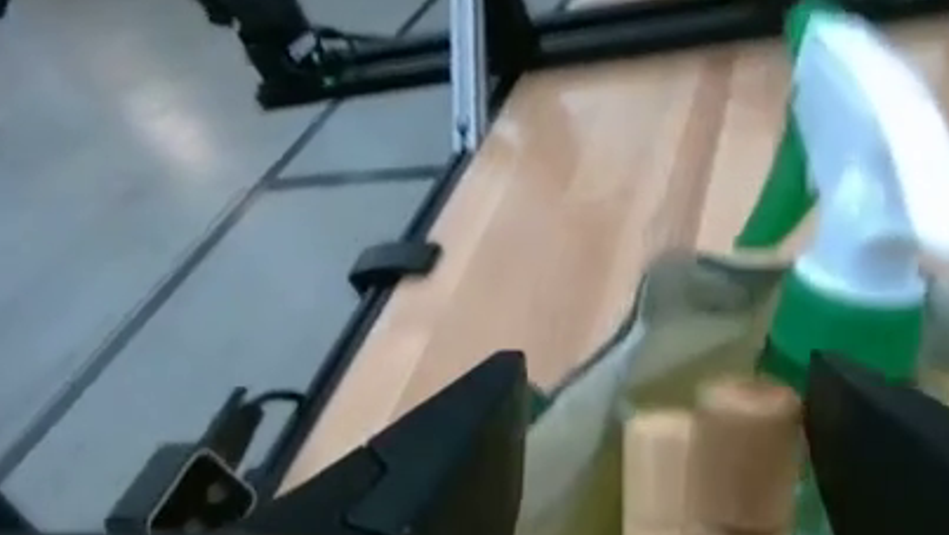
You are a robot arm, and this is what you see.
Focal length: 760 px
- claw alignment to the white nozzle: right 5 centimetres; up 2 centimetres
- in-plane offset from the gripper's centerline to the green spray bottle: right 4 centimetres; up 2 centimetres
